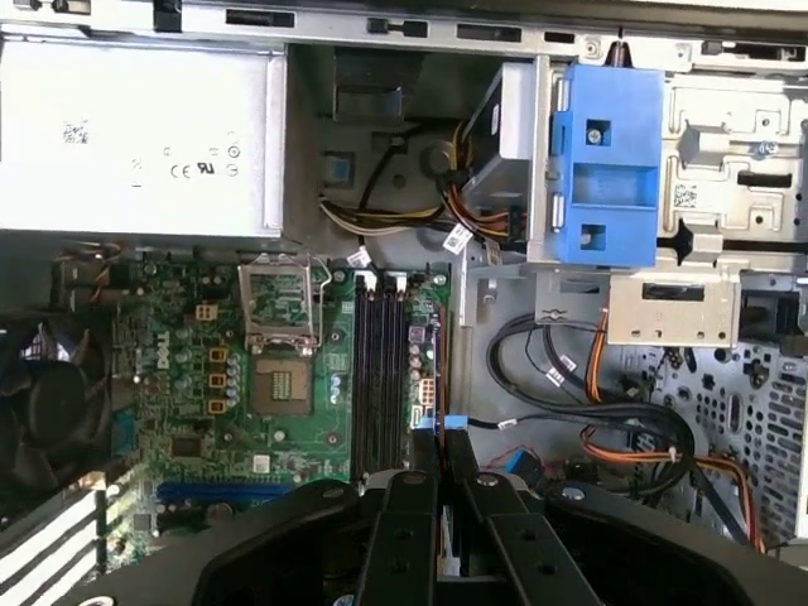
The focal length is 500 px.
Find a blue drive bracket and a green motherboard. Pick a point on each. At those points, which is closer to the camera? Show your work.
Blue drive bracket: at (607, 133), depth ≈ 20.7 cm
Green motherboard: at (234, 415), depth ≈ 35.7 cm
Depths: 20.7 < 35.7
Closer to the camera: blue drive bracket
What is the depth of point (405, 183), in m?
0.36
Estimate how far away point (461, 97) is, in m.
0.29
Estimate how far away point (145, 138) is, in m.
0.21
